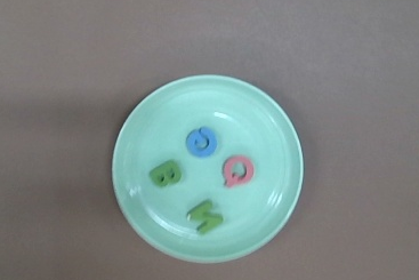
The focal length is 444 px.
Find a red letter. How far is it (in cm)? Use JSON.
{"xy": [236, 169], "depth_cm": 47.6}
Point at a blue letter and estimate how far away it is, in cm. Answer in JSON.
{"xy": [203, 143], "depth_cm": 47.3}
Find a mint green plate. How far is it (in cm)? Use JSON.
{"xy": [271, 114], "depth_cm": 45.5}
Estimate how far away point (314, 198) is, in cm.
48.3
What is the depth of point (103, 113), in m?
0.476
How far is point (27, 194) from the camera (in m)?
0.496
